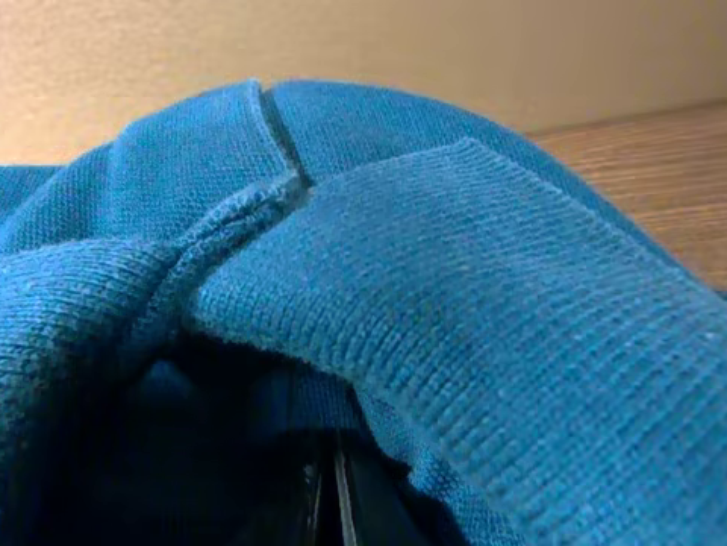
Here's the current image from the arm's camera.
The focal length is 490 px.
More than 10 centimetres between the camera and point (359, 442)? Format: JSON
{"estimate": false}
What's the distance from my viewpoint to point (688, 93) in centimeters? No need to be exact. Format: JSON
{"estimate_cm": 26}
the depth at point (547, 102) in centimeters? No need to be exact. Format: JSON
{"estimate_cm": 25}
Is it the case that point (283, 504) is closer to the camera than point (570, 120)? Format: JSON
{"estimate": true}
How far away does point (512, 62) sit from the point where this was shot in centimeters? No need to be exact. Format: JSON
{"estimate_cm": 23}
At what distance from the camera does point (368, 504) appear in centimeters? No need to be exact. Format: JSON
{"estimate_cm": 6}
